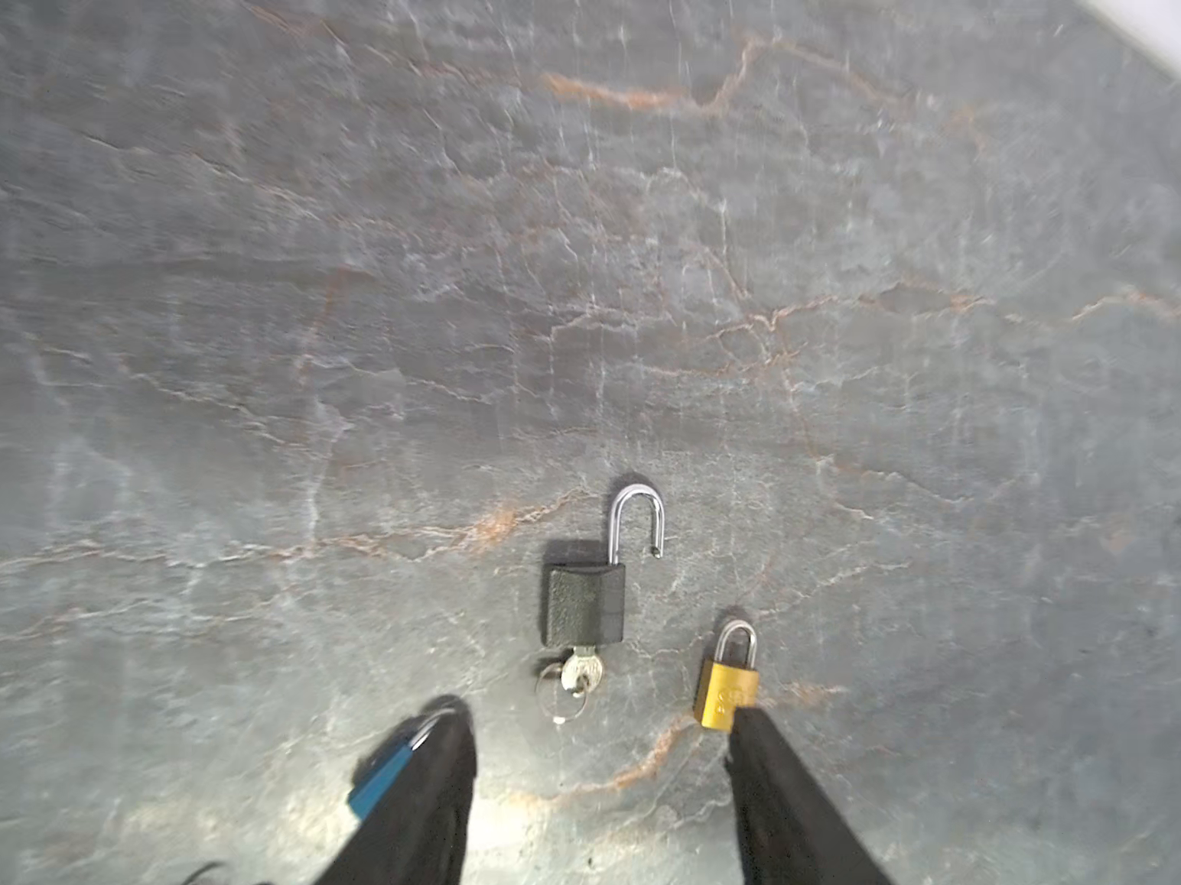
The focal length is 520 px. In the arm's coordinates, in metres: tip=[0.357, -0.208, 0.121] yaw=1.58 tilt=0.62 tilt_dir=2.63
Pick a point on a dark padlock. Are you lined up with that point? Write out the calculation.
Dark padlock: pixel (585, 587)
Where the gripper would land if it went straight down: (490, 611)
Error right in the picture: about 0.034 m
Error up in the picture: about 0.009 m
Picture right, in the arm's axes = (cos(yaw), sin(yaw)) = (cos(1.58), sin(1.58)) = (-0.009, 1.000)
Picture up, in the arm's axes = (-sin(yaw), cos(yaw)) = (-1.000, -0.009)
Move = error right * picture right + error up * picture up = 0.034 * (-0.009, 1.000) + 0.009 * (-1.000, -0.009) = (-0.009, 0.034) m
Target = tip + move = (0.357, -0.208) + (-0.009, 0.034) = (0.348, -0.174) m
Length of the move = sqrt((-0.009)^2 + 0.034^2) = 0.035 m
Lined up (within 0.02 m)? 0.035 >= 0.02, so no
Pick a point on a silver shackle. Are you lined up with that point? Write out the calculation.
Silver shackle: pixel (631, 491)
Where the gripper would land if it went straight down: (490, 611)
Error right in the picture: about 0.055 m
Error up in the picture: about 0.042 m
Picture right, in the arm's axes = (cos(yaw), sin(yaw)) = (cos(1.58), sin(1.58)) = (-0.009, 1.000)
Picture up, in the arm's axes = (-sin(yaw), cos(yaw)) = (-1.000, -0.009)
Move = error right * picture right + error up * picture up = 0.055 * (-0.009, 1.000) + 0.042 * (-1.000, -0.009) = (-0.042, 0.055) m
Target = tip + move = (0.357, -0.208) + (-0.042, 0.055) = (0.315, -0.153) m
Length of the move = sqrt((-0.042)^2 + 0.055^2) = 0.069 m
Lined up (within 0.02 m)? 0.069 >= 0.02, so no
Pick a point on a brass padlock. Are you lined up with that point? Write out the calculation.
Brass padlock: pixel (728, 685)
Where the gripper would land if it went straight down: (490, 611)
Error right in the picture: about 0.098 m
Error up in the picture: about -0.034 m
Picture right, in the arm's axes = (cos(yaw), sin(yaw)) = (cos(1.58), sin(1.58)) = (-0.009, 1.000)
Picture up, in the arm's axes = (-sin(yaw), cos(yaw)) = (-1.000, -0.009)
Move = error right * picture right + error up * picture up = 0.098 * (-0.009, 1.000) + (-0.034) * (-1.000, -0.009) = (0.033, 0.098) m
Target = tip + move = (0.357, -0.208) + (0.033, 0.098) = (0.390, -0.110) m
Length of the move = sqrt(0.033^2 + 0.098^2) = 0.103 m
Lined up (within 0.02 m)? 0.103 >= 0.02, so no
